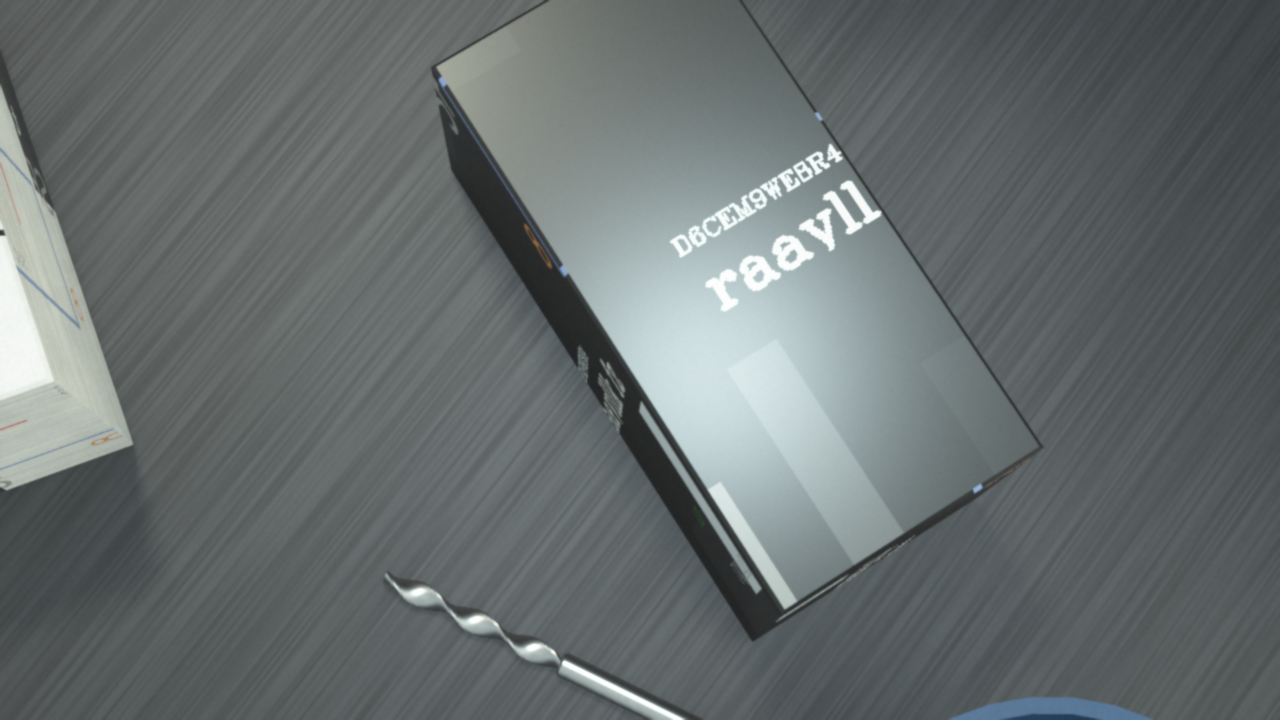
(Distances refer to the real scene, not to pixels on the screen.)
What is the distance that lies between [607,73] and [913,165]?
102 mm

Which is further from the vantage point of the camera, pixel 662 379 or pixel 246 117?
pixel 246 117

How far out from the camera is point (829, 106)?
1.612 ft

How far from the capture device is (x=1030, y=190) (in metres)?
0.49

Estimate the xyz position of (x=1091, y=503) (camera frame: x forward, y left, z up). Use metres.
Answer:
(0.474, -0.101, -0.032)

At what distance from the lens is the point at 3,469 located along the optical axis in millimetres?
448

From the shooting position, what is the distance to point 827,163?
414mm

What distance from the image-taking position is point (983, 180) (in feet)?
1.60

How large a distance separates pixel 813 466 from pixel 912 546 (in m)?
0.08

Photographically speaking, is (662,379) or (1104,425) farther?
(1104,425)

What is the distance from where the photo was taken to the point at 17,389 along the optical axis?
39.7 cm

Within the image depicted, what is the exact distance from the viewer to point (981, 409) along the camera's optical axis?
40.5cm

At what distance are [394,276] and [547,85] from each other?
0.271 ft

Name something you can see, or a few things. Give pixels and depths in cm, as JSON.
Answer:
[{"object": "box", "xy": [726, 290], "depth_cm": 40.8}]

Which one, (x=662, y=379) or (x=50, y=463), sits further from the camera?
(x=50, y=463)

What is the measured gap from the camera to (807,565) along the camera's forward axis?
39.8cm

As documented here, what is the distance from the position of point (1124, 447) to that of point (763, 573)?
119 mm

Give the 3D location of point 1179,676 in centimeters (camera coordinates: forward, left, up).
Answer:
(46.7, -11.9, -7.0)
